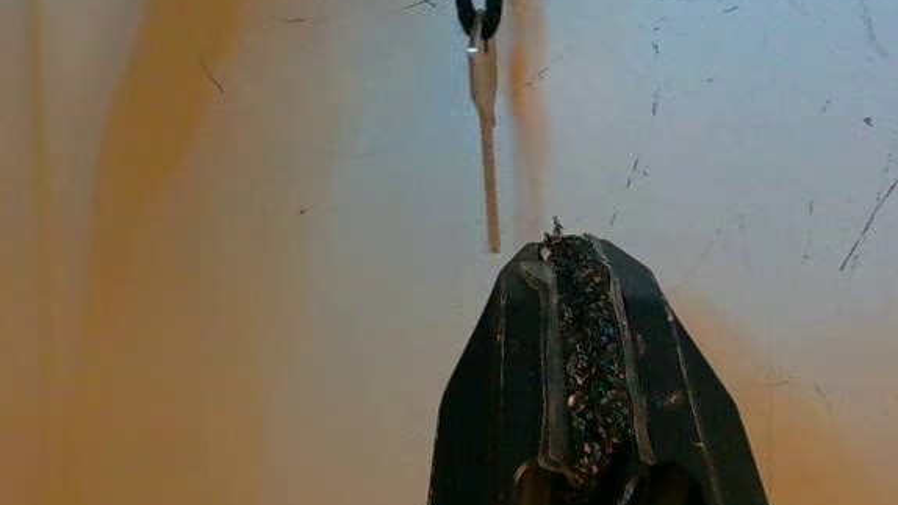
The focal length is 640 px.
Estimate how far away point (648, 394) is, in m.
0.071
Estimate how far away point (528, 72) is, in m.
0.127
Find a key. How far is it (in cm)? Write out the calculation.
Pixel: (481, 50)
Edge pixels: (479, 13), (495, 251)
Span in pixels = √((495 - 479)² + (251 - 13)²) = 239 px
True span ≈ 5.0 cm
Depth = focal length · true span / span in pixels = 640 · 5.0 / 239 = 13.4 cm
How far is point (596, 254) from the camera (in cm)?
9.0
